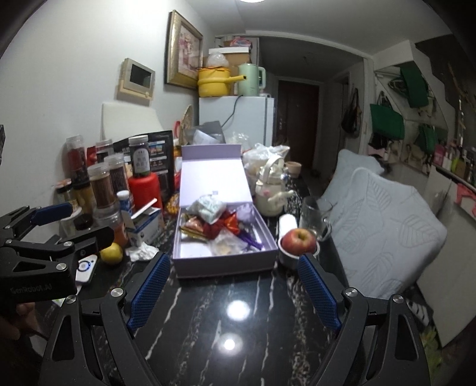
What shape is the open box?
Rectangular
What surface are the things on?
They are on a shiny black surface.
Which of these is closer to the viewer: the soft packets at x=208, y=209 or the black counter at x=238, y=341?
the black counter
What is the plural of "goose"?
The plural of "goose" is "geese".
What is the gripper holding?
The gripper isn't holding anything.
Please work out how wide the soft packets at x=208, y=209 is. (Unit: cm)
7.9 centimeters
